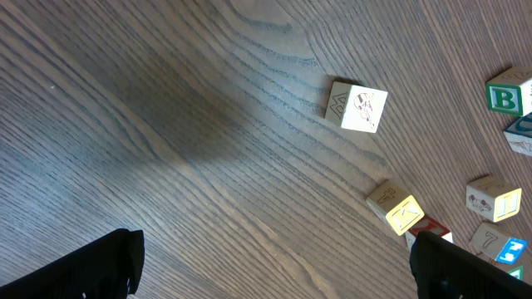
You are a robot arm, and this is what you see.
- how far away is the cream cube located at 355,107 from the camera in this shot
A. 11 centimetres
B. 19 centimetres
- B
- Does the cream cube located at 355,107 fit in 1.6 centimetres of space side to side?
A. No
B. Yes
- A
